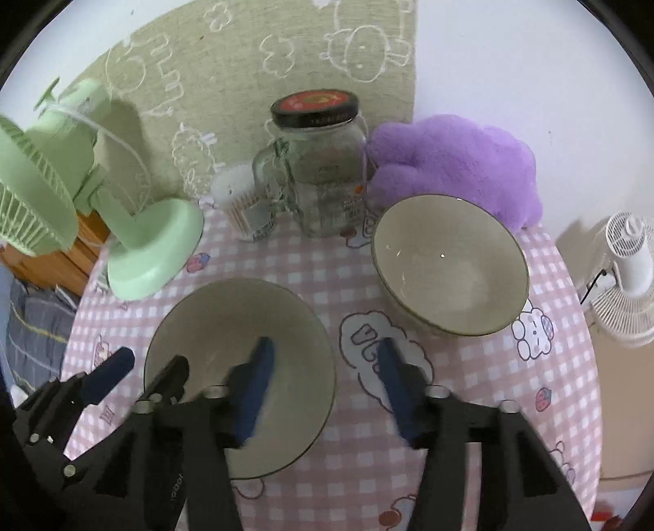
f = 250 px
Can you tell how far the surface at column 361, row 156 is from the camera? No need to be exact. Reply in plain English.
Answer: The image puts the surface at column 361, row 156 at a depth of 8 inches.
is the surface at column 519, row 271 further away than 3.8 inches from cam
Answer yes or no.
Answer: yes
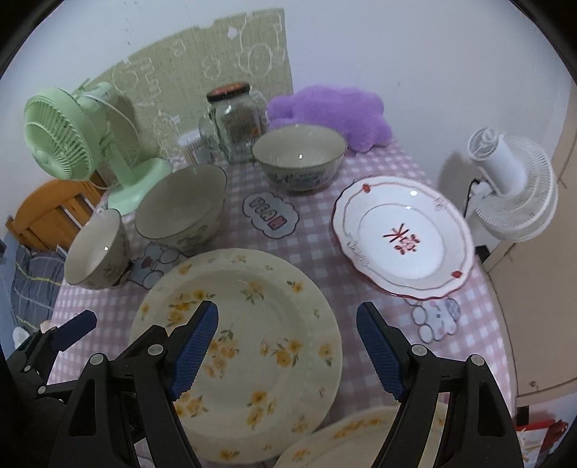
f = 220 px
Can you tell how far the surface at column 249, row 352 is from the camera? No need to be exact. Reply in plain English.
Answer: The image puts the surface at column 249, row 352 at a depth of 7 inches.
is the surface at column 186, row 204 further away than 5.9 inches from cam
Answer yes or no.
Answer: yes
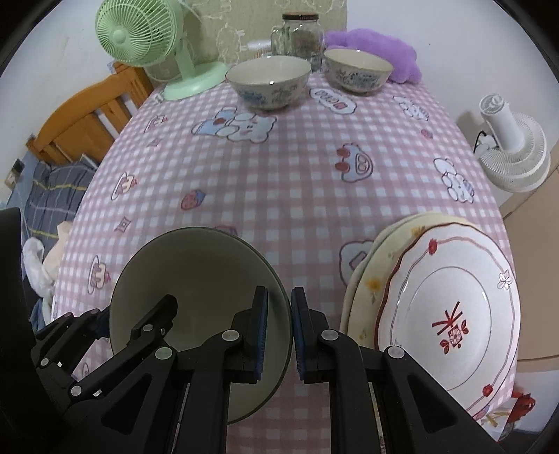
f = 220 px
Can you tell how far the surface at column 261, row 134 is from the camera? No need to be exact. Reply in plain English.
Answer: The image puts the surface at column 261, row 134 at a depth of 11 inches.
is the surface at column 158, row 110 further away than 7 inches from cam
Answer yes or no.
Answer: yes
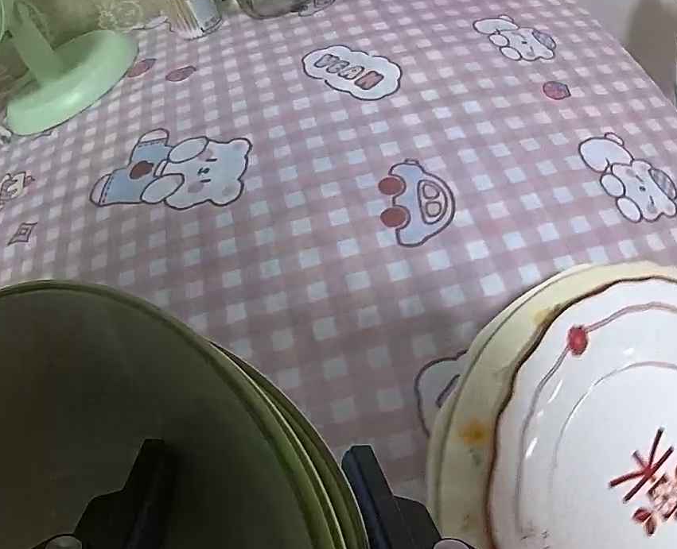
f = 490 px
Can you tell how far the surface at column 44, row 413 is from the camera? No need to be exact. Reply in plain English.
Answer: The image puts the surface at column 44, row 413 at a depth of 4 inches.
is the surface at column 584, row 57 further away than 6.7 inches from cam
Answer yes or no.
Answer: yes
